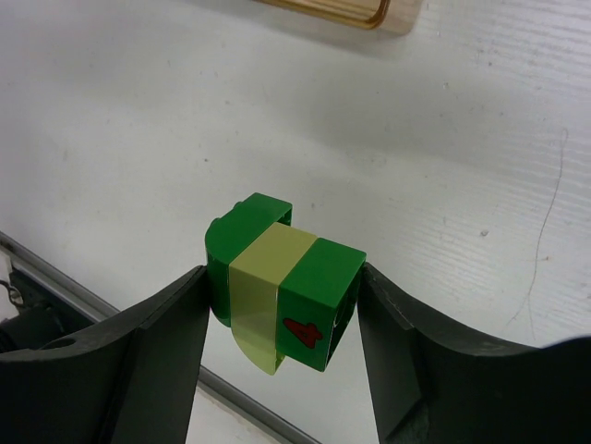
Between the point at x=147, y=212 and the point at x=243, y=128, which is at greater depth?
point at x=147, y=212
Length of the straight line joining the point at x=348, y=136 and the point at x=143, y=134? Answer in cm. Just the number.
17.9
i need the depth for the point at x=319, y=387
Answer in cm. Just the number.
30.2
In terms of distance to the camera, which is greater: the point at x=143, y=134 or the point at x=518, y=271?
point at x=143, y=134
